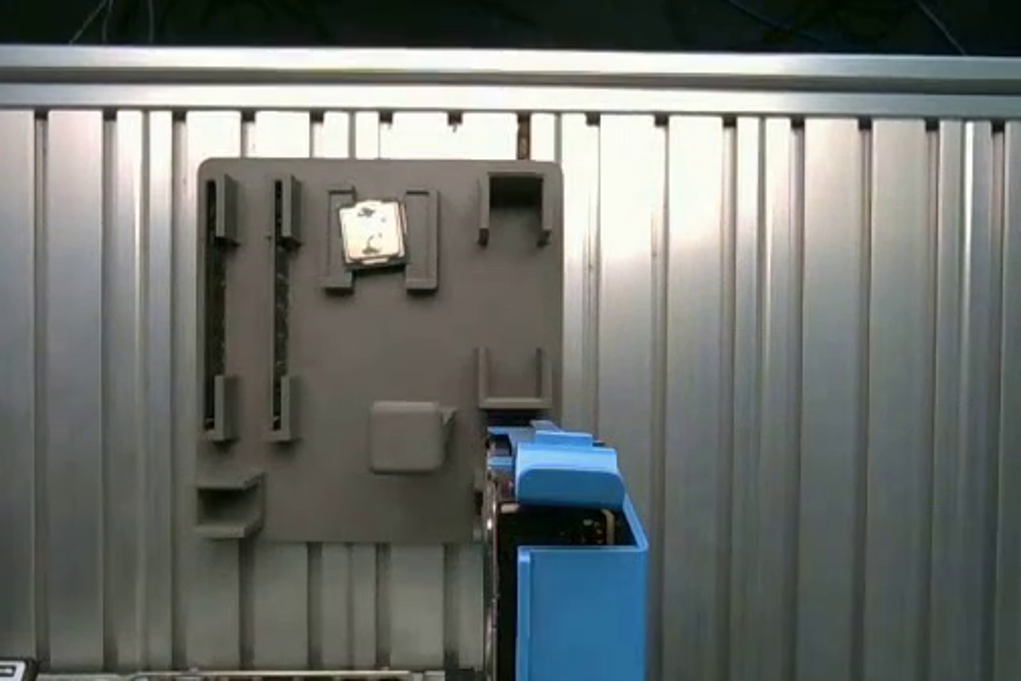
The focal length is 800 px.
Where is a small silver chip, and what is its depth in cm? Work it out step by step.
Pixel: (370, 223)
Edge pixels: (369, 200), (378, 266)
Size in the image = sqrt((378 - 369)^2 + (266 - 200)^2) = 67 px
Physical size ≈ 3.7 cm
Distance from the camera = focal length * physical size / size in the image = 800 * 3.7 / 67 = 44.2 cm
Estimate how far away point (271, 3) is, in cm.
128.6
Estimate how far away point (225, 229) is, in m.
0.43
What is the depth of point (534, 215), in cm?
45.7
